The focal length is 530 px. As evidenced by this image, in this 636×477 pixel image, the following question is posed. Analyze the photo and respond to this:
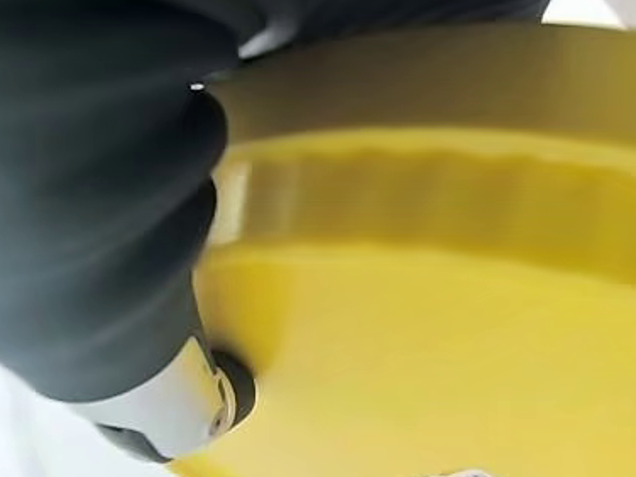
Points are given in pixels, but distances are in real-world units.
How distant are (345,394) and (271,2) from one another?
0.274 ft

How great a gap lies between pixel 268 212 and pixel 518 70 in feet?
0.128

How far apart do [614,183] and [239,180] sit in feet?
0.165

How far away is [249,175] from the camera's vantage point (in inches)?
3.18

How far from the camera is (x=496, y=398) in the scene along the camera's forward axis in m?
0.104

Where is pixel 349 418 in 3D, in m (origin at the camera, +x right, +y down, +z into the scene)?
(0.008, 0.045, 0.128)

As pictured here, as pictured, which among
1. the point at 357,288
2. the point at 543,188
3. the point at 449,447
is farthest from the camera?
the point at 449,447

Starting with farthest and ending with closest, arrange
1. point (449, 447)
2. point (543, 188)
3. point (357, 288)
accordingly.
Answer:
point (449, 447) > point (357, 288) > point (543, 188)

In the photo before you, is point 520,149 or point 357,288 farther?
point 357,288

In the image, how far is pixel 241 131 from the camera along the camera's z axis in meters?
0.080

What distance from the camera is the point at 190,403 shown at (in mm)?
92

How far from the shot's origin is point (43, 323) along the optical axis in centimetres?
6.3

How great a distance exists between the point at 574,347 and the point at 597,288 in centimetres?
2.9

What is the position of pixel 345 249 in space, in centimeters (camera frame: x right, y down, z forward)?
(0.4, 0.2, 7.2)

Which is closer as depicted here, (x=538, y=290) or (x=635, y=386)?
(x=538, y=290)

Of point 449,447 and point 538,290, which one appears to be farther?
point 449,447

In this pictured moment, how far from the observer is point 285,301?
9.7cm

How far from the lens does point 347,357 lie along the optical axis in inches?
4.22

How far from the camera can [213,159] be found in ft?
0.216

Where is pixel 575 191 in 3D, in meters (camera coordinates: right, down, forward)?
(0.031, -0.005, 0.064)

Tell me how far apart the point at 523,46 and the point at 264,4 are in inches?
1.39

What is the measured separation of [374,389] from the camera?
0.115 metres

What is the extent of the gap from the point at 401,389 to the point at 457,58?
68mm
